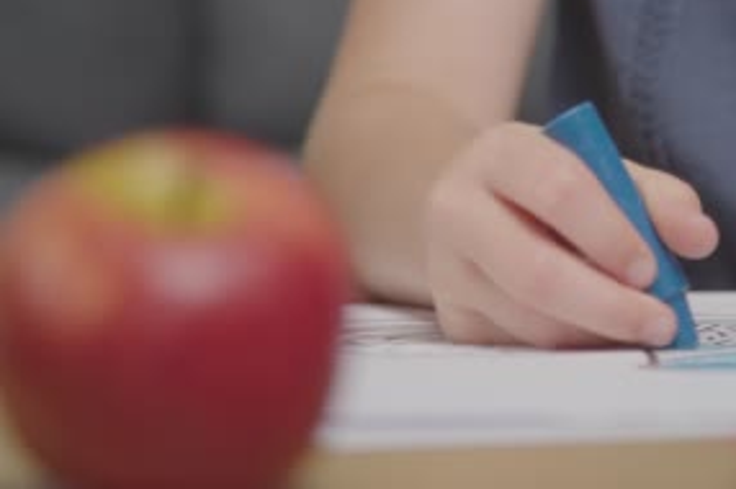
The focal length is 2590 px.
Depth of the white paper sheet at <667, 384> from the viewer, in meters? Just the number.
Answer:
0.69
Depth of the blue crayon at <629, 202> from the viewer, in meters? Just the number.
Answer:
0.76
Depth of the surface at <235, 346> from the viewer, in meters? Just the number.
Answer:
0.55
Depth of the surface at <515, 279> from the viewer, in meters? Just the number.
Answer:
0.77
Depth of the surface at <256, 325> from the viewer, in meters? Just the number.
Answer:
0.56
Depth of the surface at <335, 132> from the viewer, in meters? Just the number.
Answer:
1.02
